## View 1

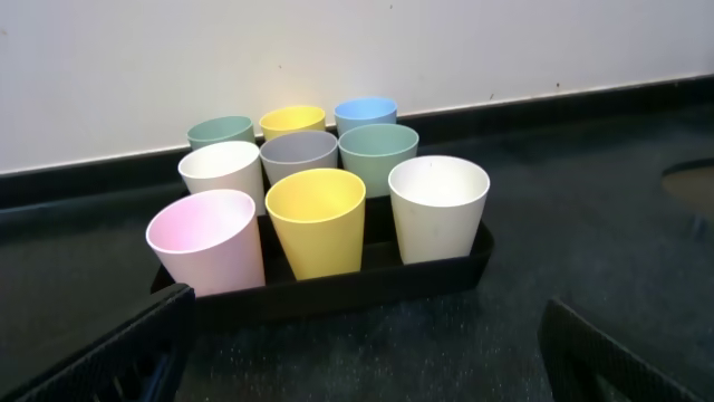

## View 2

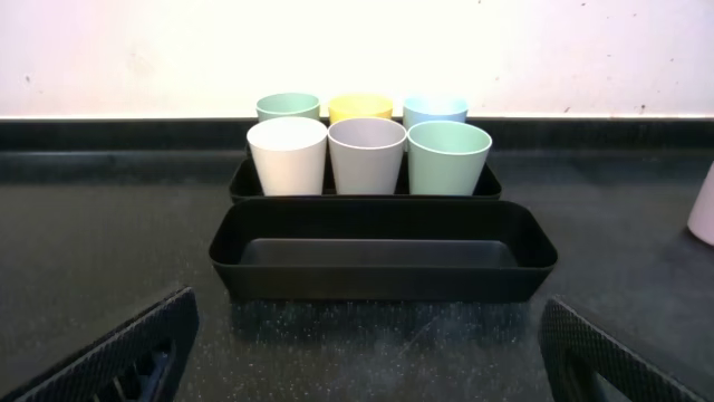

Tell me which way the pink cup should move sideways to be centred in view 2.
left
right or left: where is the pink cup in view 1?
left
